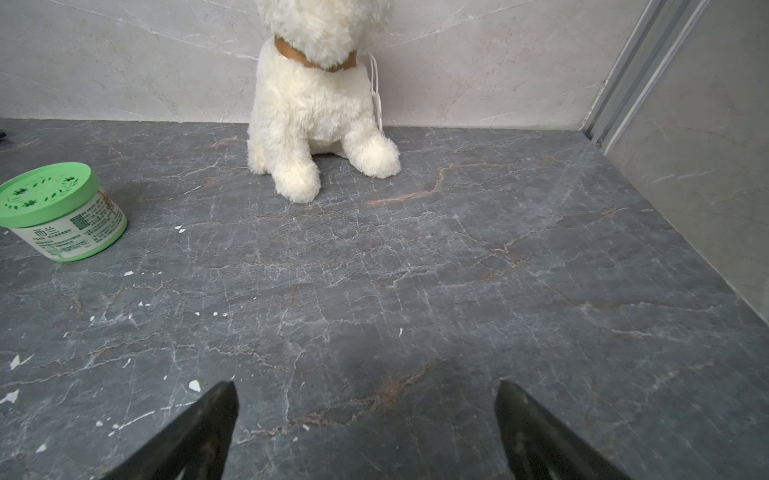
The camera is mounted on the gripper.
Input: Could you work out the full three-part move from my fingertips to the green-lidded jar @ (59, 207)? (in millimeters)
Output: left 237 mm, then up 18 mm, then forward 127 mm
Input: How deep is the white plush dog @ (321, 112) relative to the fingertips, in the gripper's pointing direction? (in millimeters)
Output: roughly 203 mm
Input: How far is the white plush dog @ (321, 112) laterally from where the fingertips are? (in millimeters)
Output: left 47 mm
